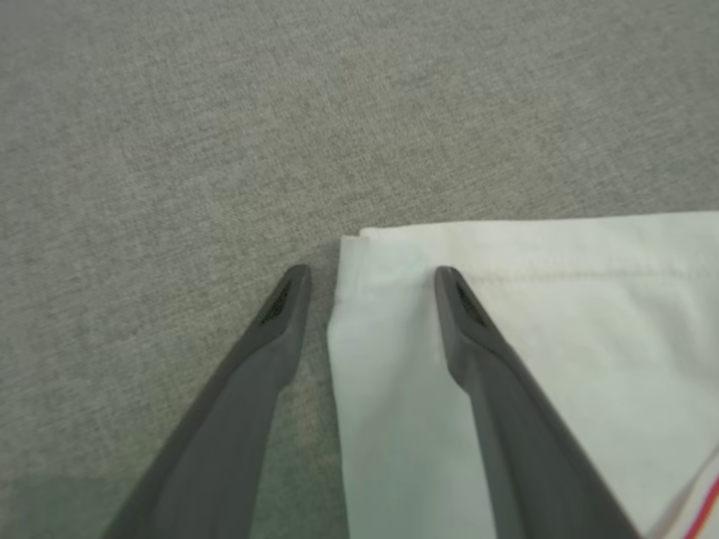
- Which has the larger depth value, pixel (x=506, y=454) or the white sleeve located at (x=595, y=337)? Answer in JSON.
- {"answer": "white sleeve located at (x=595, y=337)"}
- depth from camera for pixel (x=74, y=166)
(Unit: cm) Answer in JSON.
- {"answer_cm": 10.0}
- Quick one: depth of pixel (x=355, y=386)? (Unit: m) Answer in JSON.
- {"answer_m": 0.095}
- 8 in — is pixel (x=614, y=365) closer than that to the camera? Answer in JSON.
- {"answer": true}
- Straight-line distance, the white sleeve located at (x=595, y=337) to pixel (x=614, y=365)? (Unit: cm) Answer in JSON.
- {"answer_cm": 0.9}
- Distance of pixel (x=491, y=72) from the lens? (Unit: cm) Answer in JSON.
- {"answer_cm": 11.8}
